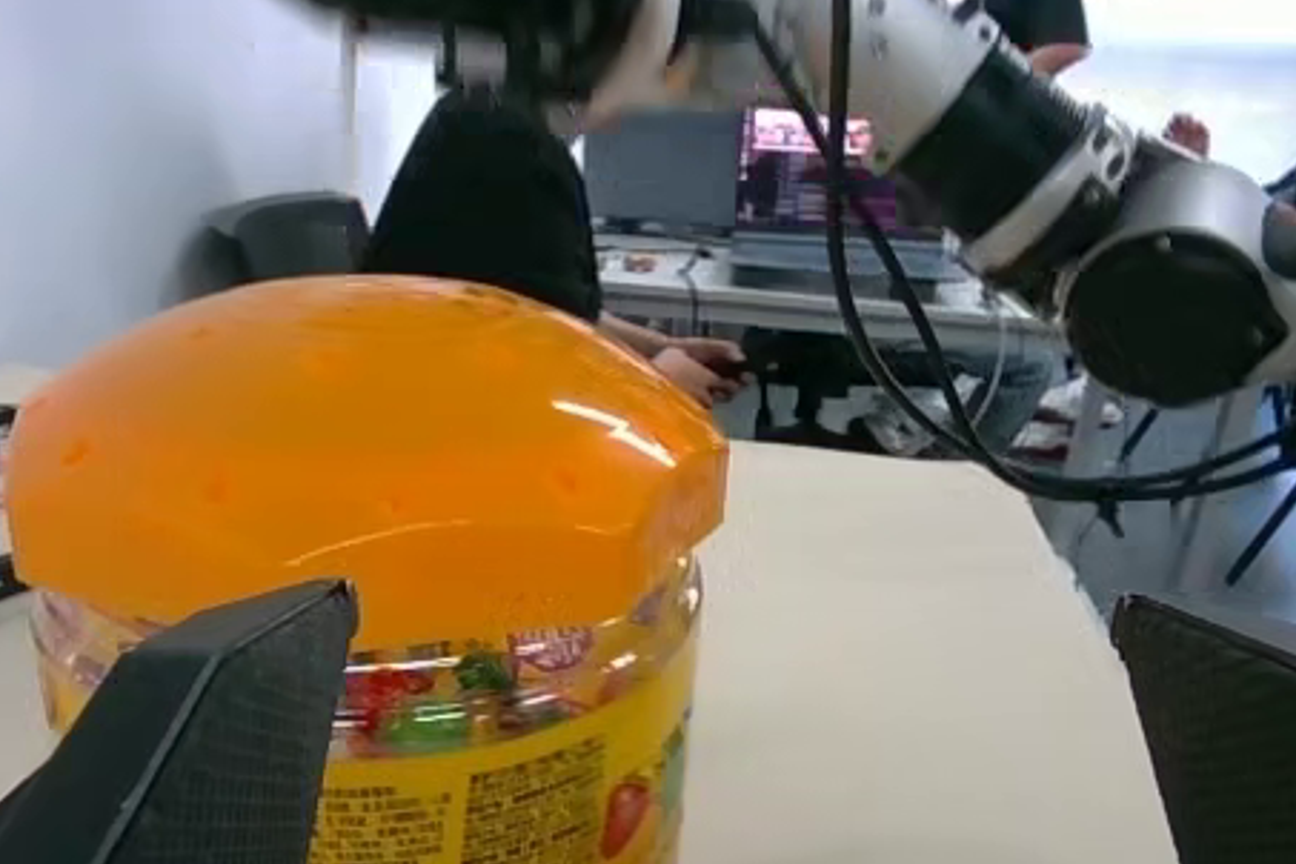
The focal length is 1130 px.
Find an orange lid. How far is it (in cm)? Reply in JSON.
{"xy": [370, 476], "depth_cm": 17.1}
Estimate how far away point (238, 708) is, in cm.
7.5
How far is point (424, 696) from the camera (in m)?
0.177
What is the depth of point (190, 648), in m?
0.077
